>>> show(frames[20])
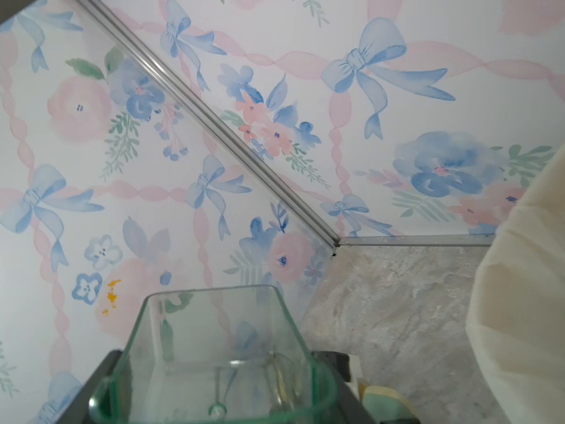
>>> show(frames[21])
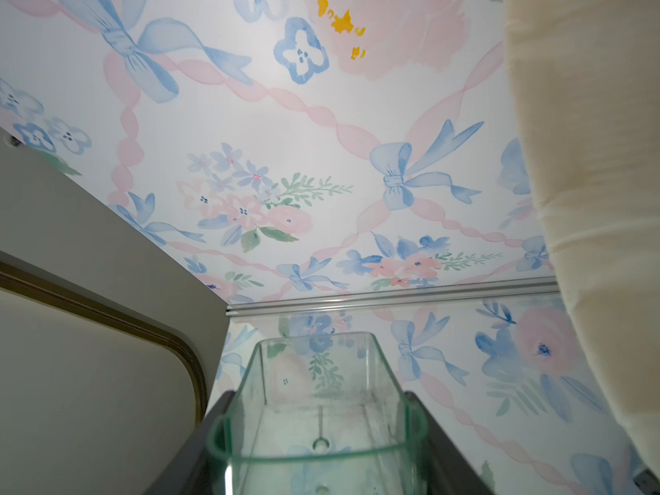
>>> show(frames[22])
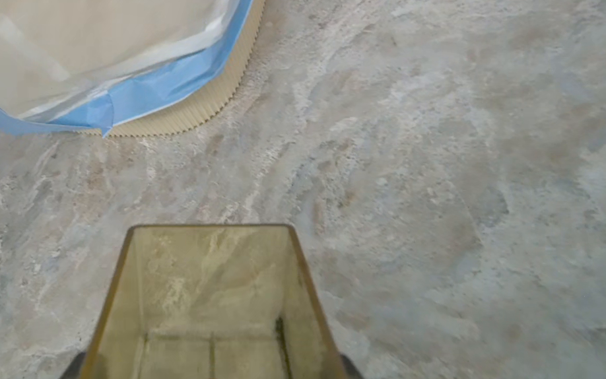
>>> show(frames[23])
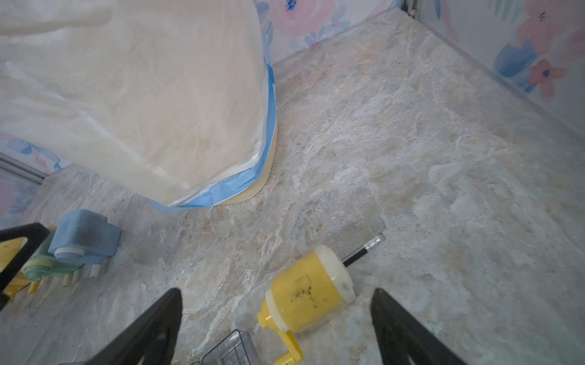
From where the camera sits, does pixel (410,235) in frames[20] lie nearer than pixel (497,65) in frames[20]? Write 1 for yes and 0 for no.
0
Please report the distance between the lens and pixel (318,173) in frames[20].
roughly 77.2 centimeters
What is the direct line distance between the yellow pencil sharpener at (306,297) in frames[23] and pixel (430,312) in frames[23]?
roughly 13.2 centimeters
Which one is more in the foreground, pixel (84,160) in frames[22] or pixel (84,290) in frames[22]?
pixel (84,290) in frames[22]
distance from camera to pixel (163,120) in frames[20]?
roughly 73.5 centimeters
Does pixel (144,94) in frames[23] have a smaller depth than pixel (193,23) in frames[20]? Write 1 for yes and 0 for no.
1
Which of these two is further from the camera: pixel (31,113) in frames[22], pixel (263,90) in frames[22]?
pixel (263,90) in frames[22]
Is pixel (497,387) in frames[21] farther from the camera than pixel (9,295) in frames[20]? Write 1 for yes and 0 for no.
1
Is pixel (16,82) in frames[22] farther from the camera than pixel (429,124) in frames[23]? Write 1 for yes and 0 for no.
0
